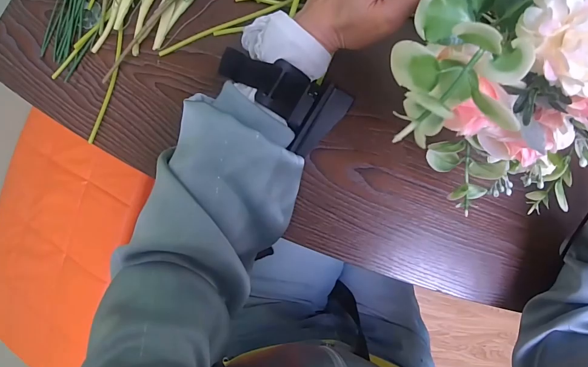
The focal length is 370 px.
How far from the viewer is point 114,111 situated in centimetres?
33.9

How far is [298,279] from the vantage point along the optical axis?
0.474m

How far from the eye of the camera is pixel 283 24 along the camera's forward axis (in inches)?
9.87

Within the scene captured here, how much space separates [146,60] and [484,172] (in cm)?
32.3

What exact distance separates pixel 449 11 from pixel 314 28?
0.145 metres

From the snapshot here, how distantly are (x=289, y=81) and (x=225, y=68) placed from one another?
49mm

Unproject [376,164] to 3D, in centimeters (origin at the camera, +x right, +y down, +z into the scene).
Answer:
(7.3, -1.7, 32.3)

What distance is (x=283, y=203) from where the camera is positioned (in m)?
0.286

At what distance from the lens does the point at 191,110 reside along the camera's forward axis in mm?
261

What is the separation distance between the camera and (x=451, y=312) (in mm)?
1007

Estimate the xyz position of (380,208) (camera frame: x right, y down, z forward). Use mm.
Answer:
(75, 23, 320)

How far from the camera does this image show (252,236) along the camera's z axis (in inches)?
11.27

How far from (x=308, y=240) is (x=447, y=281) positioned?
130 mm

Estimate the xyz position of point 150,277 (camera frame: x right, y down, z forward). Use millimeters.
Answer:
(-101, 65, 238)

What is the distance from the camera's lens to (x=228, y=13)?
34.5 centimetres

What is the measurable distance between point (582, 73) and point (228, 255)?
243 mm

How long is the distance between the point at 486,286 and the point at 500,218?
0.219ft

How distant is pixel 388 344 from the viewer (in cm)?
44.7
